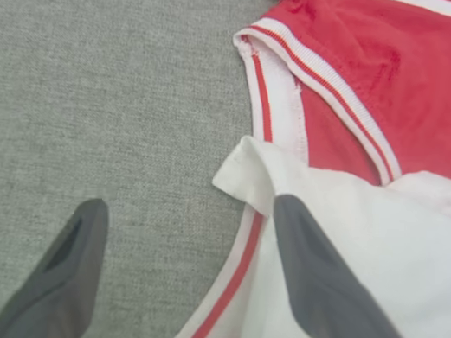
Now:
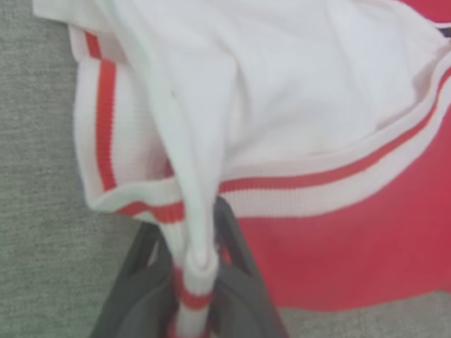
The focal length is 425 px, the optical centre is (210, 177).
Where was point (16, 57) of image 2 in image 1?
[225, 193]
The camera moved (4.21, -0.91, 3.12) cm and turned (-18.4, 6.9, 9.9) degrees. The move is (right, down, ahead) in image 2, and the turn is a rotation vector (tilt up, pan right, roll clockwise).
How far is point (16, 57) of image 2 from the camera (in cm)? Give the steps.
In image 1: (225, 193)
Lens distortion: small
With the camera's turn undone = (225, 193) rotated by (18.4, -6.9, -9.9) degrees = (163, 55)
Shift in x = 163 - 16 = 147 px
Pixels from centre = 163 - 210 = -47 px
Depth = (focal length * move right - pixels from centre * move ahead) / shift = (425 * 4.21 - (-47) * 3.12) / 147 = (1789.25 - (-146.64)) / 147 = 1935.89 / 147 = 13.2 cm
